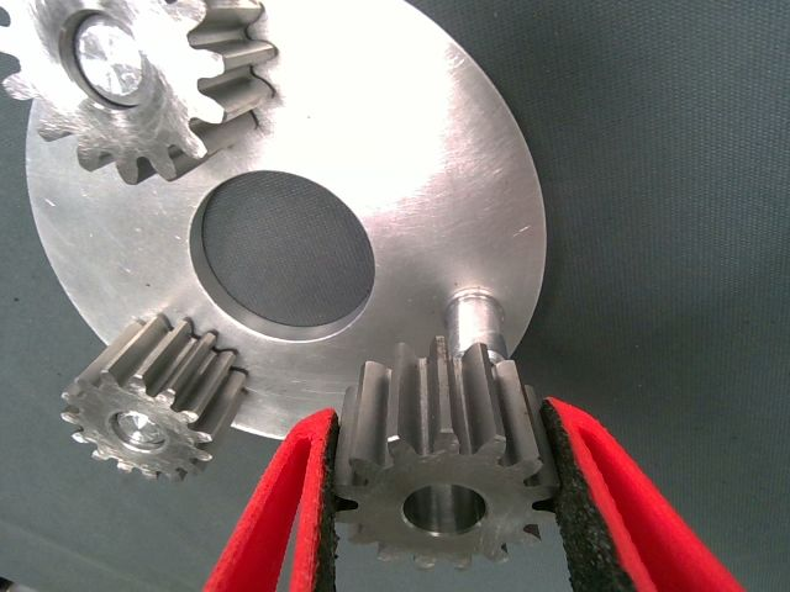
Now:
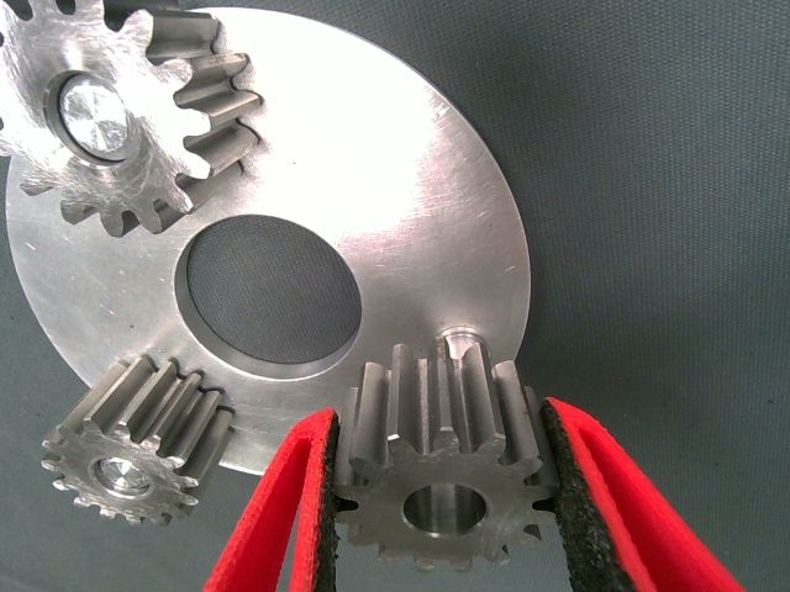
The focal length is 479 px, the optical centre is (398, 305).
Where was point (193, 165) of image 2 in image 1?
[206, 109]
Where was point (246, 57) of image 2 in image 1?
[261, 5]
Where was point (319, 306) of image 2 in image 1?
[332, 267]
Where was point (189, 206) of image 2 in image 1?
[203, 152]
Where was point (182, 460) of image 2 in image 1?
[195, 415]
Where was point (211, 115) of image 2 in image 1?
[225, 56]
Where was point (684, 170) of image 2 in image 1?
[709, 127]
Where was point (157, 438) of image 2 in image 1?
[171, 392]
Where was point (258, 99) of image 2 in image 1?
[273, 49]
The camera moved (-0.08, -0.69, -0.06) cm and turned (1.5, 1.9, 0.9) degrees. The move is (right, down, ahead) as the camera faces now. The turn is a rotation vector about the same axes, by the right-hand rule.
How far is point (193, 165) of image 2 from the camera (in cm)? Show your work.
Match in image 1: (206, 109)
Lens distortion: small
Without the rotation = (206, 109) rotated by (-1.5, -1.9, -0.9) degrees = (186, 124)
Shift in y = 124 - 165 = -41 px
Pixels from centre = 124 - 305 = -181 px
Depth = (focal length · move down - pixels from centre · move ahead) / shift = (479 · (-0.69) - (-181) · (-0.06)) / (-41) = (-330.51 - 10.86) / (-41) = -341.37 / (-41) = 8.3 cm
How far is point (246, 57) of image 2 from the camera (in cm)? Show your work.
Match in image 1: (261, 5)
Lens distortion: small
Without the rotation = (261, 5) rotated by (-1.5, -1.9, -0.9) degrees = (241, 22)
Shift in y = 22 - 57 = -35 px
Pixels from centre = 22 - 305 = -283 px
Depth = (focal length · move down - pixels from centre · move ahead) / shift = (479 · (-0.69) - (-283) · (-0.06)) / (-35) = (-330.51 - 16.98) / (-35) = -347.49 / (-35) = 9.9 cm
